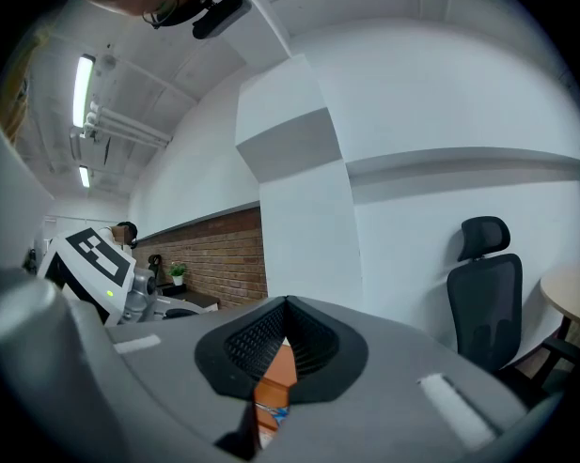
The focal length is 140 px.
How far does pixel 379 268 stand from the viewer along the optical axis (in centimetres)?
58.8

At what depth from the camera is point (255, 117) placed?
1.630ft

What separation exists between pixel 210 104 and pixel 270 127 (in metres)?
1.429

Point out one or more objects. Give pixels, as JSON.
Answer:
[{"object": "container", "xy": [278, 365]}]

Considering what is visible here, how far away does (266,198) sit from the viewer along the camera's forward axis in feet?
2.114

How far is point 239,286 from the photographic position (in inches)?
37.66

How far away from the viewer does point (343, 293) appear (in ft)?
1.587

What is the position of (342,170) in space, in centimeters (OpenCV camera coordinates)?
(20.3, -23.5, 49.8)

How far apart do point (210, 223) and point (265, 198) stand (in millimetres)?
738

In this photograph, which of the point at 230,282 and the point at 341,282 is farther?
the point at 230,282

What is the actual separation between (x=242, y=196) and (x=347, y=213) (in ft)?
1.891

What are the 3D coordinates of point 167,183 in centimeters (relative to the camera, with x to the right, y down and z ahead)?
(-148.6, -57.0, 134.5)

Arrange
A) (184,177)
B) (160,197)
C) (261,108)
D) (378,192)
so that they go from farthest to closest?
1. (160,197)
2. (184,177)
3. (378,192)
4. (261,108)

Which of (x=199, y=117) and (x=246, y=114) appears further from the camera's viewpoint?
(x=199, y=117)

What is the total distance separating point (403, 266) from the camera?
539mm

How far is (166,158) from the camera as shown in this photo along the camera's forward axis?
148.3 cm

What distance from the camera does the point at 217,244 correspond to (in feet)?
3.489

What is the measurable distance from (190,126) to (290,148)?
1.692m
